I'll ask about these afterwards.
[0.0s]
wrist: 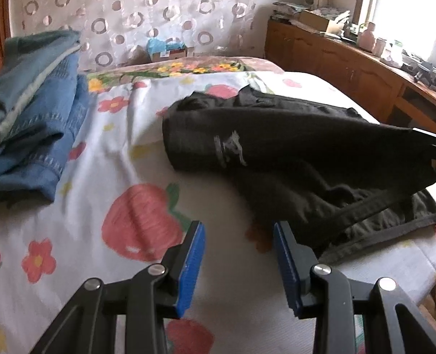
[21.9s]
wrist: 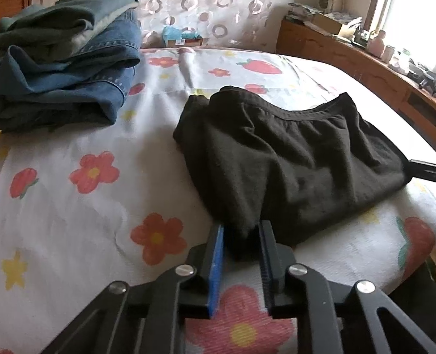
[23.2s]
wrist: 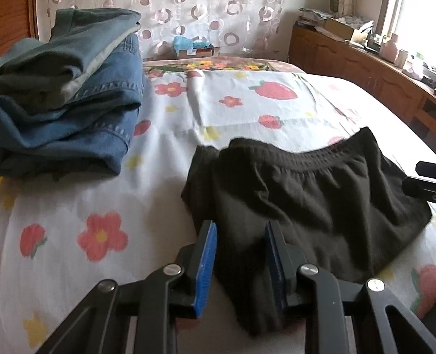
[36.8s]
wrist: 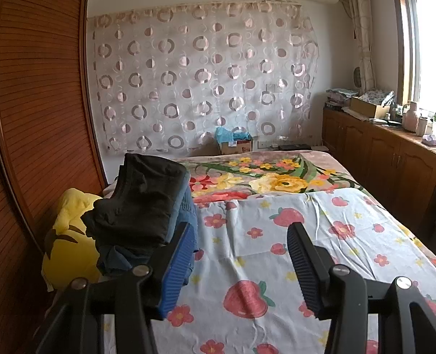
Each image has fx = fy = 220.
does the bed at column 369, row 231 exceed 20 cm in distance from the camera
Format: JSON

{"value": true}

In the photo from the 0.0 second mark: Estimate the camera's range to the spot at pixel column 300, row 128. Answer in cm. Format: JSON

{"value_cm": 18.5}

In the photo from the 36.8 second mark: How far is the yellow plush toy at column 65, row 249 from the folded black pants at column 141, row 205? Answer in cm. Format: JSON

{"value_cm": 36.0}

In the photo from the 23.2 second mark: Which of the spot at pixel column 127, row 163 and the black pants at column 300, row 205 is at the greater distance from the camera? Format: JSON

{"value": "spot at pixel column 127, row 163"}

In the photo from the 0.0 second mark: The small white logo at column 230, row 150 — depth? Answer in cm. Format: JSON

{"value_cm": 20.1}

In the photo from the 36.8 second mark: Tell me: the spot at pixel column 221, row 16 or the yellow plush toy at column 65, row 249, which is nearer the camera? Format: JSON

{"value": "yellow plush toy at column 65, row 249"}

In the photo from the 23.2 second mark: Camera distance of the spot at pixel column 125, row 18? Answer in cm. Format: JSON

{"value_cm": 21.7}

